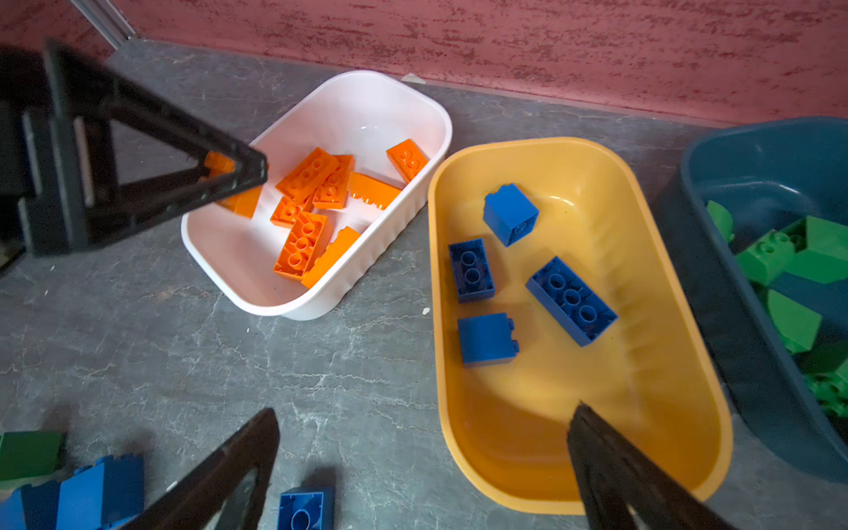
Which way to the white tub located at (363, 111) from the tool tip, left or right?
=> Left, that's it.
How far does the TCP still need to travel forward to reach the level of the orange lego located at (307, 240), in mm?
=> 205 mm or so.
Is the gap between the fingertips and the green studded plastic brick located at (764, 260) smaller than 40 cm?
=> yes
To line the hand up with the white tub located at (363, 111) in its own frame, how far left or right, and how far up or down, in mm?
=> The in-plane displacement from the gripper axis to the white tub located at (363, 111) amounts to 61 mm left and 73 mm up.
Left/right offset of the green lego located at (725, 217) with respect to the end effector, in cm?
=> Around 26.2 cm right.
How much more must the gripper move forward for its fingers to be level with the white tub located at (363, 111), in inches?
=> 12.8 in or so.
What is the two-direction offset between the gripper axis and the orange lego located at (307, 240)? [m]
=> The gripper should go 0.105 m left and 0.029 m down.
